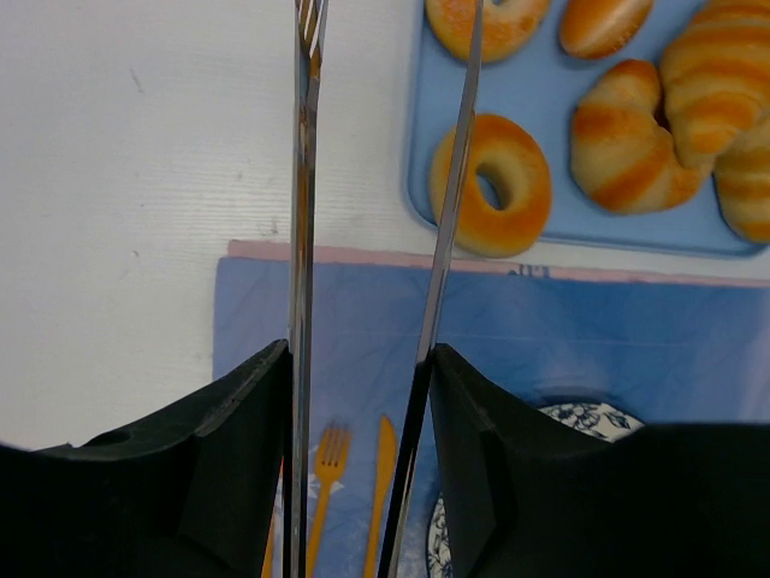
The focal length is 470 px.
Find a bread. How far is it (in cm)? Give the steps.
Pixel: (627, 167)
Edges: (594, 86), (661, 210)
Apparent size = √((661 − 594)² + (210 − 86)²) = 141 px
Physical size ≈ 9.9 cm
Distance = focal length × physical size / apparent size = 470 × 9.9 / 141 = 33.0 cm
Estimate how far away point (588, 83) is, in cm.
34.4
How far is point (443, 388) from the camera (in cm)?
11.7
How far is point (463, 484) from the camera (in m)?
0.089
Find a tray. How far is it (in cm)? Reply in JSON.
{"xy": [535, 87], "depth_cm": 34.0}
